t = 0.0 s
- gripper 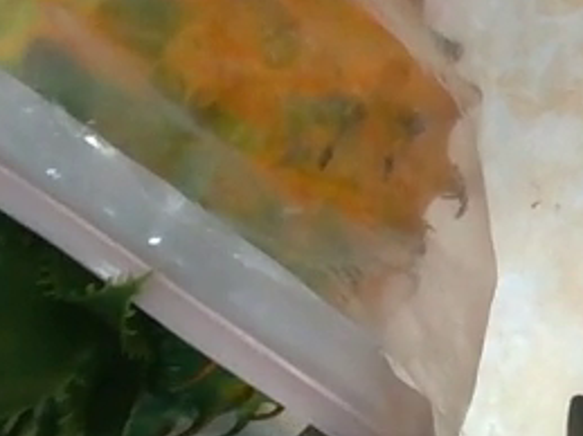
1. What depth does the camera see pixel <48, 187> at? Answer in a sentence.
In this image, the depth of pixel <48, 187> is roughly 106 mm.
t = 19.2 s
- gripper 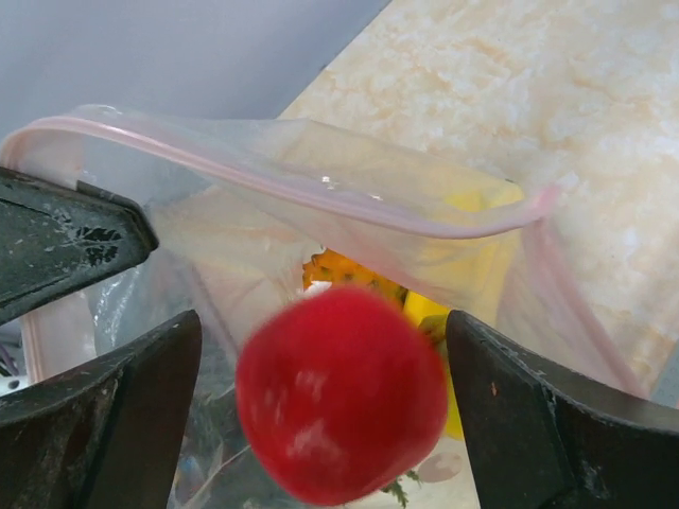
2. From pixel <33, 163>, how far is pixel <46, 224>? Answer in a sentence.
The straight-line distance between pixel <33, 163> and pixel <46, 224> is 14 mm.
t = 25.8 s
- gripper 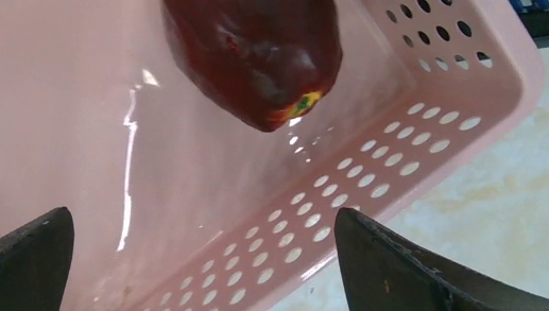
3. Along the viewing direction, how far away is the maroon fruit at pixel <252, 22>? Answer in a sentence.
In camera coordinates, the maroon fruit at pixel <252, 22> has a depth of 173 mm.
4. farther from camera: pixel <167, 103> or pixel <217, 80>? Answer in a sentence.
Of pixel <167, 103> and pixel <217, 80>, the more remote from the camera is pixel <167, 103>.
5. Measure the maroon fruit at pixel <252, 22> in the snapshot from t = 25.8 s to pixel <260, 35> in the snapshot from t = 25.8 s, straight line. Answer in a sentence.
The estimated distance from pixel <260, 35> in the snapshot from t = 25.8 s to the maroon fruit at pixel <252, 22> in the snapshot from t = 25.8 s is 6 mm.
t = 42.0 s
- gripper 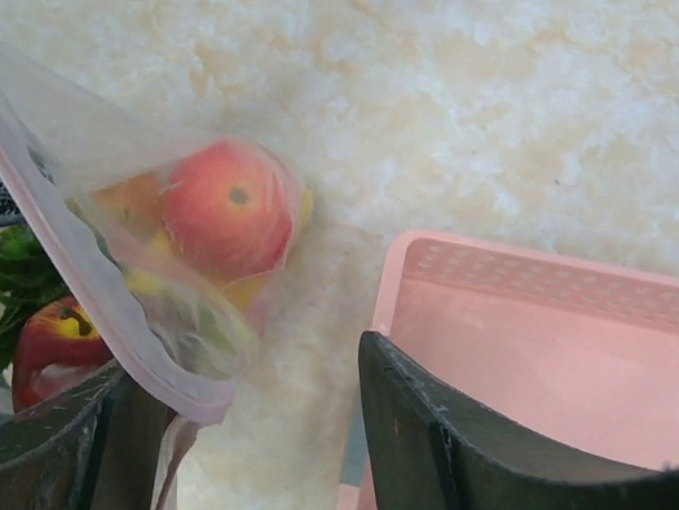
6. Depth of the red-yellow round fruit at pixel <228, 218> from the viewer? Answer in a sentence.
In camera coordinates, the red-yellow round fruit at pixel <228, 218> has a depth of 273 mm.
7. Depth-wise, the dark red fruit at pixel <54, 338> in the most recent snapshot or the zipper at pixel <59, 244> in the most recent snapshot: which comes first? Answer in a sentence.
Comparing the dark red fruit at pixel <54, 338> in the most recent snapshot and the zipper at pixel <59, 244> in the most recent snapshot, the smaller distance from the camera belongs to the zipper.
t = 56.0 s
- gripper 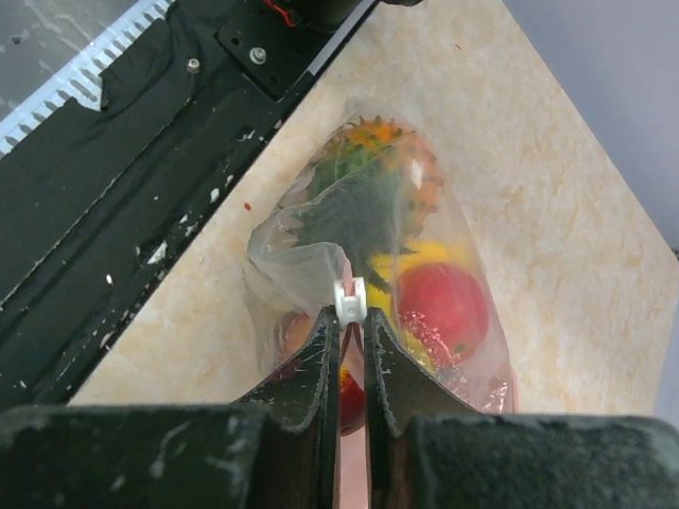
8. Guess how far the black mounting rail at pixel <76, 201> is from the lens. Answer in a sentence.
The camera sees the black mounting rail at pixel <76, 201> at a depth of 307 mm.
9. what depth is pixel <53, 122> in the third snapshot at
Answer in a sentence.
Along the camera's viewing axis, pixel <53, 122> in the third snapshot is 238 mm out.
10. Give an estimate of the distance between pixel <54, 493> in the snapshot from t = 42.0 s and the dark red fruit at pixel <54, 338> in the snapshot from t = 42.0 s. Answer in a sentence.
The real-world distance between pixel <54, 493> in the snapshot from t = 42.0 s and the dark red fruit at pixel <54, 338> in the snapshot from t = 42.0 s is approximately 149 mm.
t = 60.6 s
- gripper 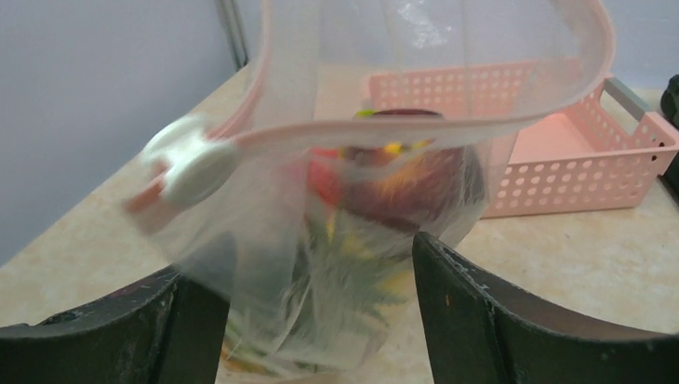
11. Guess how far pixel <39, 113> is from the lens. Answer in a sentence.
The depth of pixel <39, 113> is 519 mm.
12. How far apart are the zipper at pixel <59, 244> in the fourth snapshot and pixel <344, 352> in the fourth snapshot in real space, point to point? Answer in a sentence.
In the real scene, the zipper at pixel <59, 244> in the fourth snapshot and pixel <344, 352> in the fourth snapshot are separated by 294 mm, point to point.
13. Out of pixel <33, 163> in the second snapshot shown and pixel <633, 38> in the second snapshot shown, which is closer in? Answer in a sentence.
Checking pixel <33, 163> in the second snapshot shown against pixel <633, 38> in the second snapshot shown, the one with less depth is pixel <33, 163> in the second snapshot shown.
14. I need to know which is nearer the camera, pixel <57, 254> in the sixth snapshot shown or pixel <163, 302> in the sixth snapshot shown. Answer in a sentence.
Of pixel <57, 254> in the sixth snapshot shown and pixel <163, 302> in the sixth snapshot shown, the lower depth value goes to pixel <163, 302> in the sixth snapshot shown.
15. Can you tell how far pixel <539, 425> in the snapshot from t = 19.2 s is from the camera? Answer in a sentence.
Pixel <539, 425> in the snapshot from t = 19.2 s has a depth from the camera of 85 mm.
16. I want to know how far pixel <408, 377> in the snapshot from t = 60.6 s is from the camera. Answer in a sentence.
Pixel <408, 377> in the snapshot from t = 60.6 s lies at roughly 318 mm from the camera.
